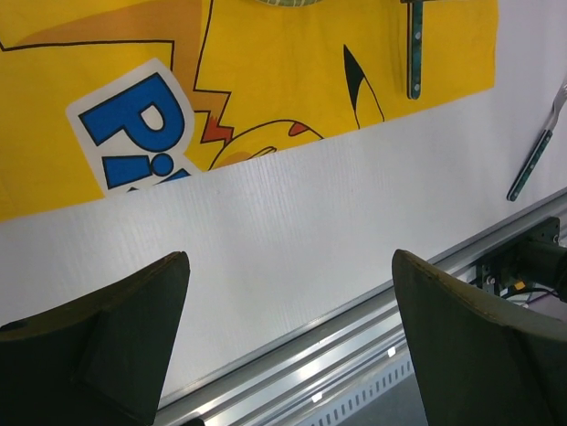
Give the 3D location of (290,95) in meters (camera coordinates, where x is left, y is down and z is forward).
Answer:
(-0.006, -0.102, 0.311)

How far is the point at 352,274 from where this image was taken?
398 mm

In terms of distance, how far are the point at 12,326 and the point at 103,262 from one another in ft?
0.701

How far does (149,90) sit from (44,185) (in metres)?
0.097

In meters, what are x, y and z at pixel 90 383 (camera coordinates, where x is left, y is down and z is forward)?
(0.043, 0.038, 0.078)

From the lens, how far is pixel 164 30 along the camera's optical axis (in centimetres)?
25.3

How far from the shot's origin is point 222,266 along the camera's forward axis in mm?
319

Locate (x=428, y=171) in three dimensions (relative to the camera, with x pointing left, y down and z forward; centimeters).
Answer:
(-17.1, -4.9, 41.7)

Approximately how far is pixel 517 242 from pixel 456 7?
348 mm

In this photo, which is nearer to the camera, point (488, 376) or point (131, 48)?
point (488, 376)

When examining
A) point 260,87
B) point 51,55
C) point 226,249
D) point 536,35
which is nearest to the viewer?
point 51,55

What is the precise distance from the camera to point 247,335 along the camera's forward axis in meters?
0.351

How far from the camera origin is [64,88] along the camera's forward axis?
0.765 ft

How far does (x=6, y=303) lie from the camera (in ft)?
0.811

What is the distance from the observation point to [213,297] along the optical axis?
323 mm

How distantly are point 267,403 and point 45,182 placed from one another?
303 millimetres

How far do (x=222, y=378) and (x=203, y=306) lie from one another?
85 mm

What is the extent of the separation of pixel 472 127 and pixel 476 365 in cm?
42.7

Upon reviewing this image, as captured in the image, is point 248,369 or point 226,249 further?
point 248,369

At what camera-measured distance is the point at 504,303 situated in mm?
86

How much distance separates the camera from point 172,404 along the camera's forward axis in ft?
1.078

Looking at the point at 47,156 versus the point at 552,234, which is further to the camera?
the point at 552,234

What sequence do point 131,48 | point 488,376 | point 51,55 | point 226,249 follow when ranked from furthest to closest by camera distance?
point 226,249 → point 131,48 → point 51,55 → point 488,376
